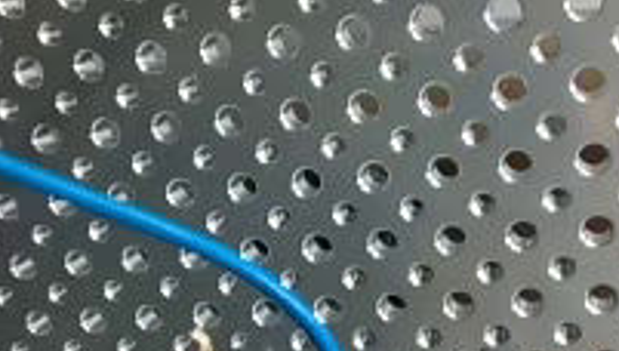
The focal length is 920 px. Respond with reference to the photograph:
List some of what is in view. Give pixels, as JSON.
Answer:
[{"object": "blue cable", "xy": [81, 201]}]

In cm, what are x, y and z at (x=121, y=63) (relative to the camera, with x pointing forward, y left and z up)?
(27.6, 5.4, 3.2)

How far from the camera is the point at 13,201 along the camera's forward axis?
0.989 feet

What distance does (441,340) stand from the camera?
270 mm

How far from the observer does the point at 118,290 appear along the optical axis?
30.1 cm

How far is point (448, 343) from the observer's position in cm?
27.0

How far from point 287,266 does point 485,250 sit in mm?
60

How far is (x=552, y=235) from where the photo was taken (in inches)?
9.95

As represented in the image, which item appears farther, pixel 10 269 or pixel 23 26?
pixel 10 269

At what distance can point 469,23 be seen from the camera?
0.245 meters

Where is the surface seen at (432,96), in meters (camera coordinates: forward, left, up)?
(0.254, -0.034, 0.021)

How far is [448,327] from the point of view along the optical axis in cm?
26.9

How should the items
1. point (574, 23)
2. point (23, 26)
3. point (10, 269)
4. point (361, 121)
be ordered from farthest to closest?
point (10, 269) > point (23, 26) > point (361, 121) > point (574, 23)

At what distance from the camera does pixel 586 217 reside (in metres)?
0.249

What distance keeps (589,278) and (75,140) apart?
0.516 feet

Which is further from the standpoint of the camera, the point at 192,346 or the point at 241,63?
the point at 192,346

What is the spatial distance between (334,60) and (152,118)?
0.058m

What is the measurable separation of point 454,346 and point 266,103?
3.53 inches
